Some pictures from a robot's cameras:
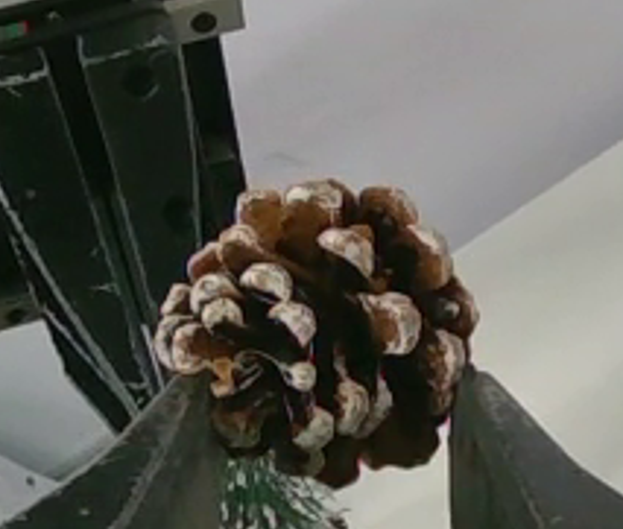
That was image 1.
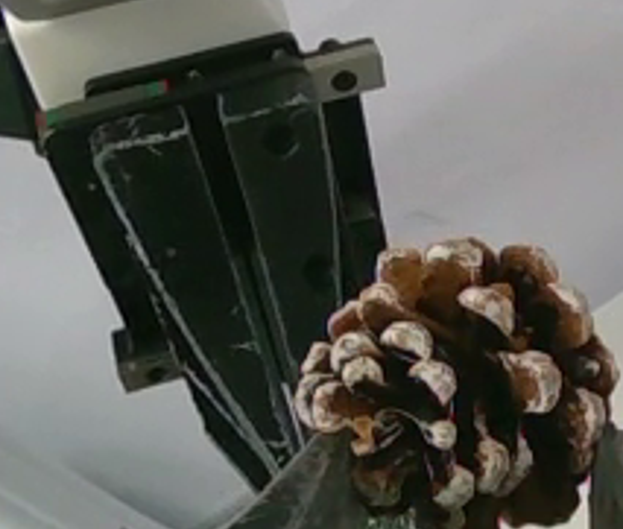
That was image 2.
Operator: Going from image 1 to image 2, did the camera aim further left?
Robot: yes
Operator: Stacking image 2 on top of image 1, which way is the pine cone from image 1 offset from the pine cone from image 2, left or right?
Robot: left
